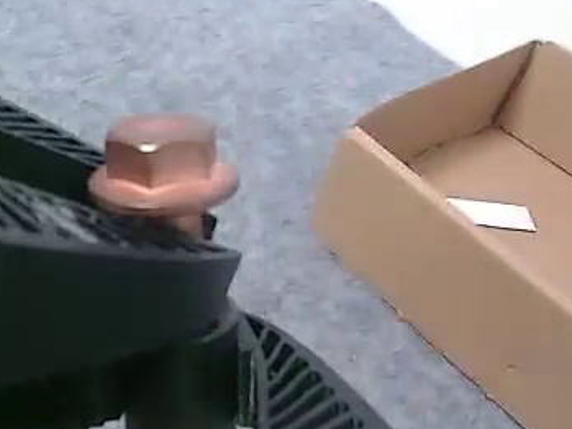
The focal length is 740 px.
**What's the distance to the copper-coloured hex-head bolt at (x=163, y=169) from the camera position? A rough figure will do. Tell me briefly.**
The camera is 11 cm from the copper-coloured hex-head bolt at (x=163, y=169).

**Is the spot at (x=220, y=413) farther from the camera than the spot at (x=120, y=343)?**
Yes

**Which one is closer up, the spot at (x=430, y=338) or the spot at (x=99, y=321)? Tell me briefly.**
The spot at (x=99, y=321), I think.

**Is the spot at (x=310, y=117) more remote from the camera than the spot at (x=27, y=249)?**
Yes

**Please tell me the depth of the spot at (x=548, y=63) as seen from the camera. A rough figure will do. Tell me briefly.**
46 cm or so.

